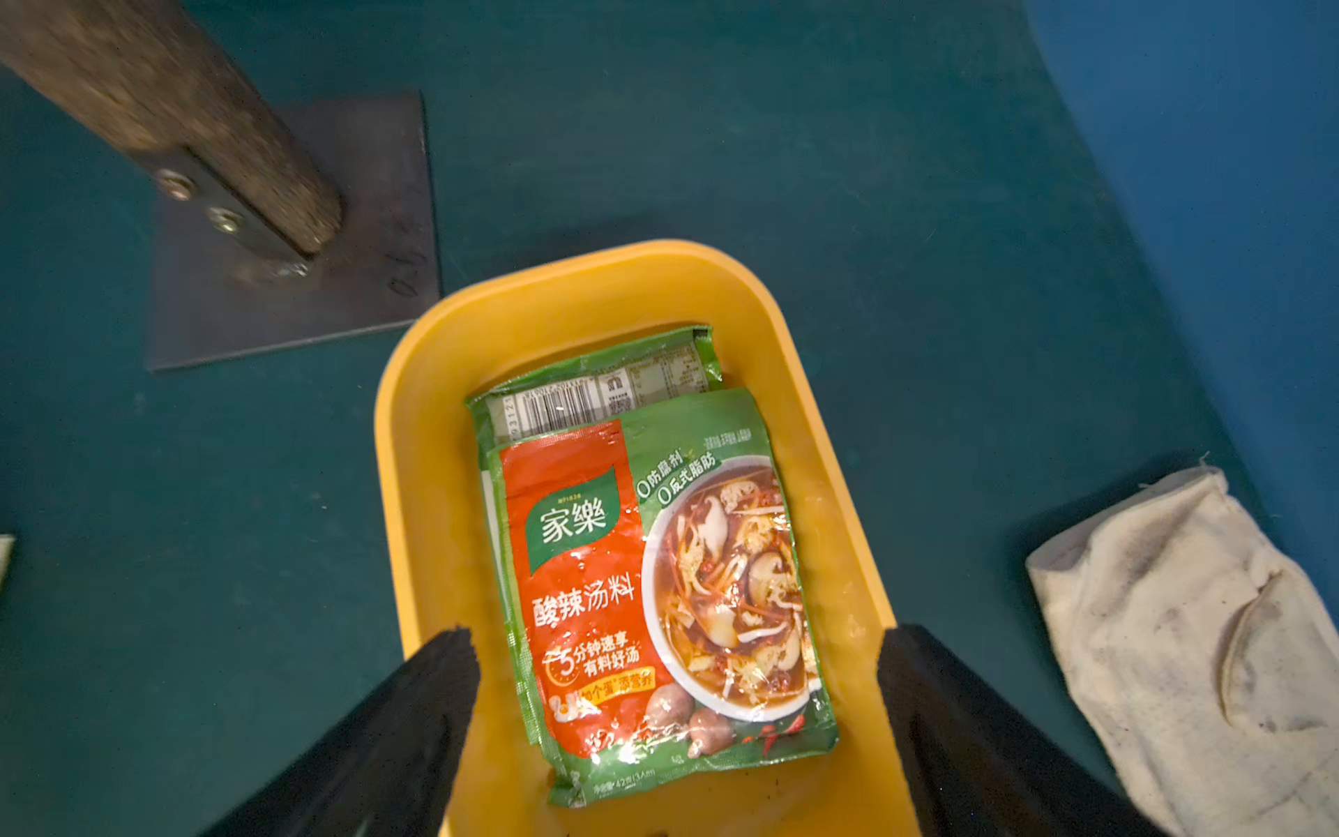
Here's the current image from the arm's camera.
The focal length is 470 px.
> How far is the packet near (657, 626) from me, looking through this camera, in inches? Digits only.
7.5
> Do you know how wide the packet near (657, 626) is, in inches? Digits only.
5.0
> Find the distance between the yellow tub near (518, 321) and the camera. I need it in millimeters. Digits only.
206
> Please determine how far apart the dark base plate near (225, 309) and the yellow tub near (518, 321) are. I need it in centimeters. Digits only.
17.3
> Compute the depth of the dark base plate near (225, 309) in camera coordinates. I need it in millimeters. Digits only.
246
